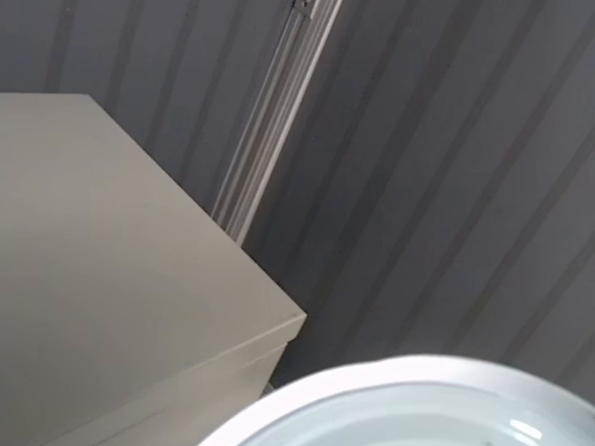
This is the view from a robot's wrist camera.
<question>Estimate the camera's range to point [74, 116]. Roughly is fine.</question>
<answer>39 cm</answer>
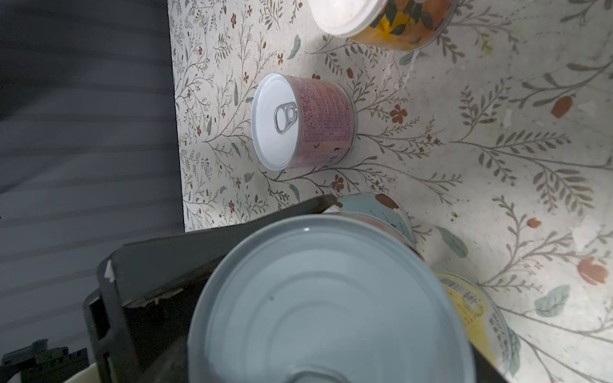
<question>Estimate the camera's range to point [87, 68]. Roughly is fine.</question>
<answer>61 cm</answer>
